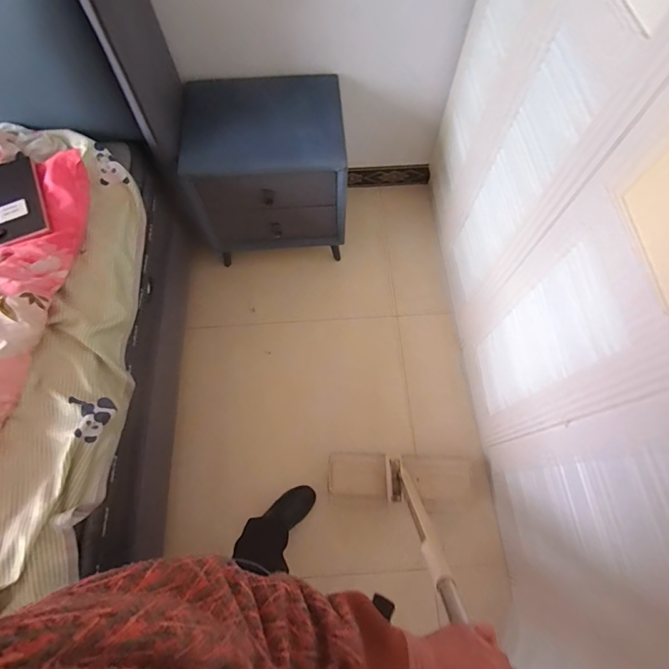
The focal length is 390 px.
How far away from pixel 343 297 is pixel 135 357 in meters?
0.72

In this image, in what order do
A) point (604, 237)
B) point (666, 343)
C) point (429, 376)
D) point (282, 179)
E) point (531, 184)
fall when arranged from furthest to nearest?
point (429, 376) > point (282, 179) > point (531, 184) > point (604, 237) > point (666, 343)

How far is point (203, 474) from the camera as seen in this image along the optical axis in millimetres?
1290

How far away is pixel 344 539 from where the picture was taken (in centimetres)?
110.7

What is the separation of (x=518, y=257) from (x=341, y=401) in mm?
736

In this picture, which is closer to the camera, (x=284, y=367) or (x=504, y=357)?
(x=504, y=357)

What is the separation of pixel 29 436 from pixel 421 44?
141.2 cm

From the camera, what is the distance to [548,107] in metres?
0.75

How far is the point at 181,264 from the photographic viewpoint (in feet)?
4.45

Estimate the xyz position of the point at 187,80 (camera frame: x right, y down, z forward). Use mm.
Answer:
(-447, -774, 1195)

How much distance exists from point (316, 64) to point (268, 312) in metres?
0.80

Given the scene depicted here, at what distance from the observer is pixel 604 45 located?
1.963ft

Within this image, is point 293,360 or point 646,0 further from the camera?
point 293,360

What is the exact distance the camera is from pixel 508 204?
3.087ft

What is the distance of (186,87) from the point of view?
3.872 ft

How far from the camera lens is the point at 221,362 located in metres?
1.39

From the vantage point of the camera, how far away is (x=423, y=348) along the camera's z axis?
136.7 centimetres

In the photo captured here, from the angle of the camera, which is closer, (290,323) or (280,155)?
(280,155)

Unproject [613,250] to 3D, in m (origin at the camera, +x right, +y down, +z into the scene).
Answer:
(0.433, -0.131, 0.610)

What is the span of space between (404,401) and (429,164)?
2.981 ft

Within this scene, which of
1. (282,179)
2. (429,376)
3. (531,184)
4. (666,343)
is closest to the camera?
(666,343)

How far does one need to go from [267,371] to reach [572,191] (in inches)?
40.69

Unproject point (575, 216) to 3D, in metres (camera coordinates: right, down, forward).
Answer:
(0.425, -0.209, 0.692)
